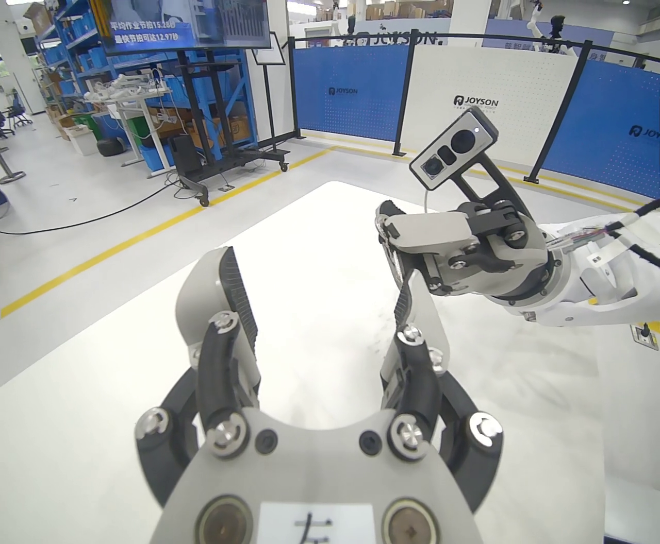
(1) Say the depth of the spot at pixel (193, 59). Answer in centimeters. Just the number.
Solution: 195.6
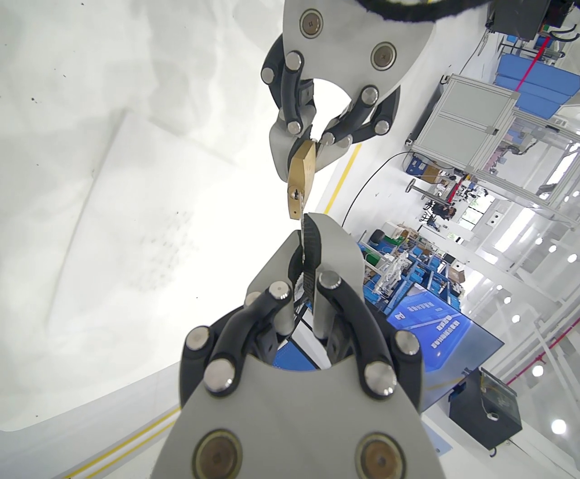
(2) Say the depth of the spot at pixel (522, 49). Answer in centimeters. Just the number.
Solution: 408.2
